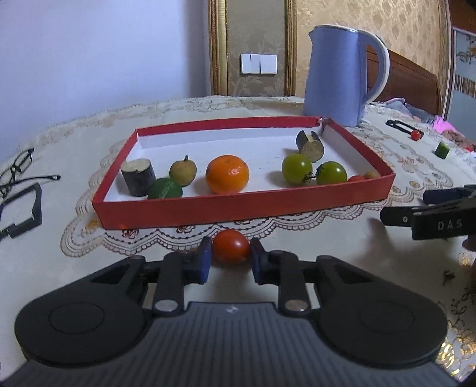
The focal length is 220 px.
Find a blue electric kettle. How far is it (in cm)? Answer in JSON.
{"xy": [336, 85], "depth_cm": 39.3}
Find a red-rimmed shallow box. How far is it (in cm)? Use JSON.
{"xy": [261, 141], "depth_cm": 32.9}
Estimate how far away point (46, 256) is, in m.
0.15
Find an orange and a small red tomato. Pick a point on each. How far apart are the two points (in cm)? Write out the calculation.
Orange: pixel (227, 175), depth ≈ 20.5 cm
Small red tomato: pixel (230, 247), depth ≈ 13.9 cm
Difference in the image plane ≈ 5.0 cm
Depth difference = 20.5 − 13.9 = 6.6 cm
Straight-line distance = √(difference in the image plane² + depth difference²) = √(5.0² + 6.6²) = 8.3 cm
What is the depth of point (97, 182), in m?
0.25
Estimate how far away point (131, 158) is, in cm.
27.5
